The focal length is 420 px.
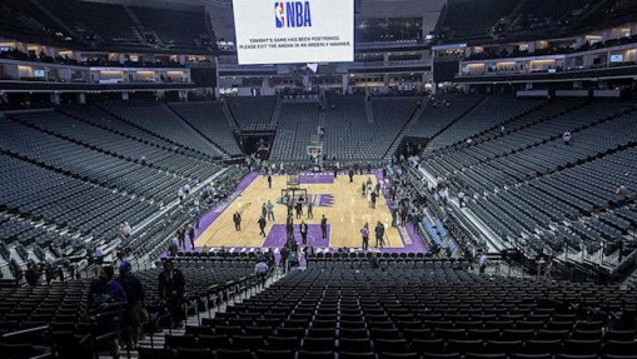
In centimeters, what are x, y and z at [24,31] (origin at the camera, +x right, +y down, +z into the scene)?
(-2415, -1213, 3385)

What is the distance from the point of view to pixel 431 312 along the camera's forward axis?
8.14 m

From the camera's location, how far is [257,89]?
5798cm

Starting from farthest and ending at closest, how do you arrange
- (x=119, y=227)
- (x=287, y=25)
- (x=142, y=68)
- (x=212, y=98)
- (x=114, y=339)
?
(x=212, y=98) > (x=142, y=68) > (x=287, y=25) > (x=119, y=227) > (x=114, y=339)

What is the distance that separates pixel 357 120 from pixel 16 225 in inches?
1477

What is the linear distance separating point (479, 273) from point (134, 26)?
4569cm

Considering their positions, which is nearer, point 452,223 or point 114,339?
point 114,339

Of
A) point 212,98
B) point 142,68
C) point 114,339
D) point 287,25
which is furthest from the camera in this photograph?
point 212,98

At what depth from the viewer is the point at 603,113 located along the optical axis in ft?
100

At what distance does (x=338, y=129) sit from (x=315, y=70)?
10.7 m

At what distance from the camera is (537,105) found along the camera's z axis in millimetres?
38796

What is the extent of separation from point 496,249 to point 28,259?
61.5 ft

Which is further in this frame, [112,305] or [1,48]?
[1,48]

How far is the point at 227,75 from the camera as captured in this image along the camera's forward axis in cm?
5601

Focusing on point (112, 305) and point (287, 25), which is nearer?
point (112, 305)

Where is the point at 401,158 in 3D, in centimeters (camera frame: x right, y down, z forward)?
(828, -217, 4262)

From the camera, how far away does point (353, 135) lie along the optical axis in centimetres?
4709

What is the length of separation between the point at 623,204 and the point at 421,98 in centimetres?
3622

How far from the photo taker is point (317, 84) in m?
59.0

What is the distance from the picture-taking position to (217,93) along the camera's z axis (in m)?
55.2

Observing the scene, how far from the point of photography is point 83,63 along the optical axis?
4044cm

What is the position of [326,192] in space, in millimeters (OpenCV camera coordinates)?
(585, 972, 33735)

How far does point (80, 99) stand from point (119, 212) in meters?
25.4
